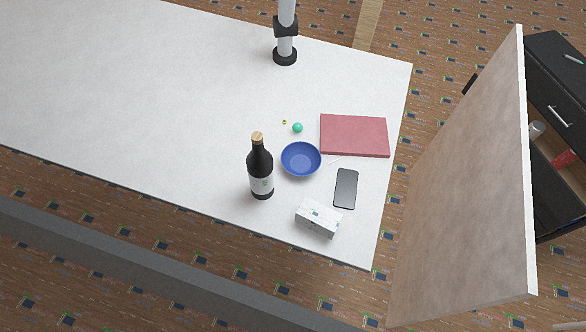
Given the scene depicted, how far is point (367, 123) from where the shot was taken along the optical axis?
3.843 feet

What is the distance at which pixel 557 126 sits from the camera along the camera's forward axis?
4.641 ft

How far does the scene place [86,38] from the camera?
138.2 centimetres

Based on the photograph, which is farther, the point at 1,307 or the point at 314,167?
the point at 1,307

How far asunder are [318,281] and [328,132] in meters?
0.887

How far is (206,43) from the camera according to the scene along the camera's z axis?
1.394 metres

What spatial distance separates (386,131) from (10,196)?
2.118 metres

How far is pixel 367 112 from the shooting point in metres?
1.226

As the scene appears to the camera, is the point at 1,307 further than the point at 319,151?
Yes

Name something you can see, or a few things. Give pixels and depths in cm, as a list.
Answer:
- phone [345,189]: 104.5 cm
- bottle [260,169]: 85.7 cm
- bowl [300,158]: 110.3 cm
- box [318,217]: 92.4 cm

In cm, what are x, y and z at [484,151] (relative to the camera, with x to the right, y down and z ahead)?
(64.3, -5.0, 106.5)

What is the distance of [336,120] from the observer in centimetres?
117.3

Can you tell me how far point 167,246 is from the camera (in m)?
1.720

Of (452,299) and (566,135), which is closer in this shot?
(452,299)

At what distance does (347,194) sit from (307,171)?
156 mm

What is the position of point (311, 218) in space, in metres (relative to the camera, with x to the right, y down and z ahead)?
(0.053, 0.154, 0.922)

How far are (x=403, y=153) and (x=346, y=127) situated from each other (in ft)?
3.514

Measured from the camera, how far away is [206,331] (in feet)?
4.991
